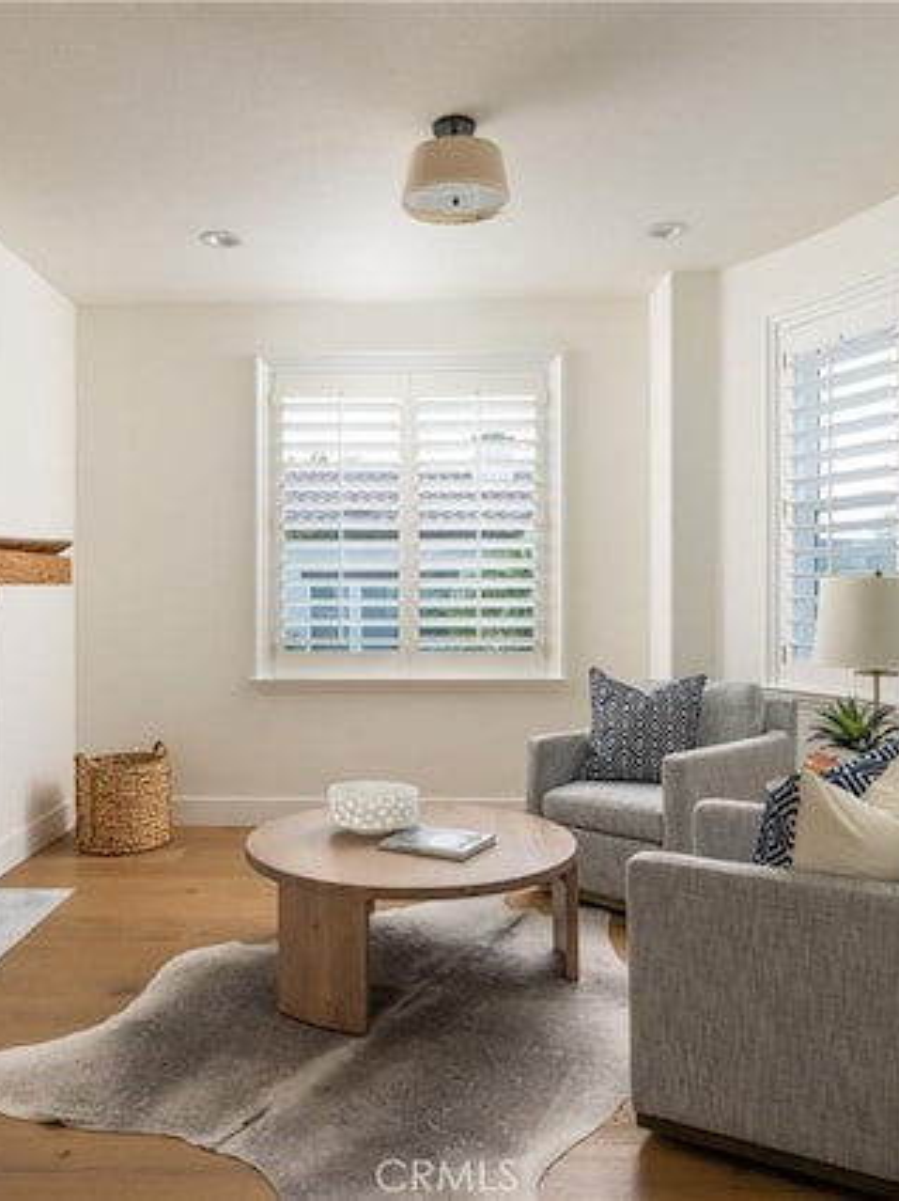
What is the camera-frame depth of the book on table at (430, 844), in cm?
292.4
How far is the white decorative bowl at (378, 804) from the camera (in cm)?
306.8
